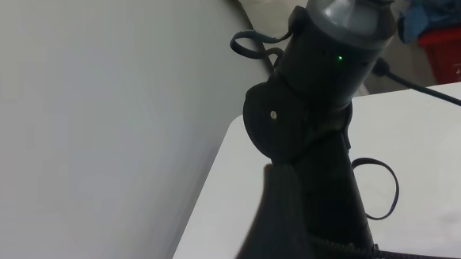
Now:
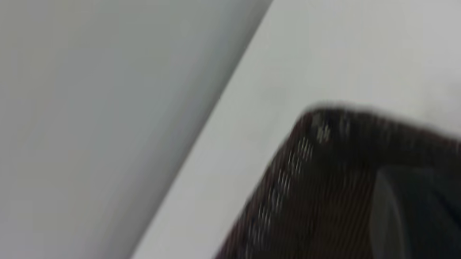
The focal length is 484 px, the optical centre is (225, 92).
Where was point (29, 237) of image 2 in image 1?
out of view
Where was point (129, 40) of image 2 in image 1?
[52, 236]
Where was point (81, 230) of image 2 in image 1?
out of view
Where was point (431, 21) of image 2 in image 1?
[387, 178]
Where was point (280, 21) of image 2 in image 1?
[228, 185]
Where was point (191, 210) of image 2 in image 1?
out of view
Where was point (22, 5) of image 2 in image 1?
out of view
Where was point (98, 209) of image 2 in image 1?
out of view
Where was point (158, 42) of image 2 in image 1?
[90, 229]
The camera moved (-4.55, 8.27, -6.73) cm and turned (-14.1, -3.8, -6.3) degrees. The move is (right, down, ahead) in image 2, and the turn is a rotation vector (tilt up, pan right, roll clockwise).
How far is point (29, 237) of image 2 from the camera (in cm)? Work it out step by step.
Match in image 1: out of view, so can't triangulate
Estimated depth ≈ 65.9 cm
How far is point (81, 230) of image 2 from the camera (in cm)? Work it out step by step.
Match in image 1: out of view, so can't triangulate
Estimated depth ≈ 72.5 cm
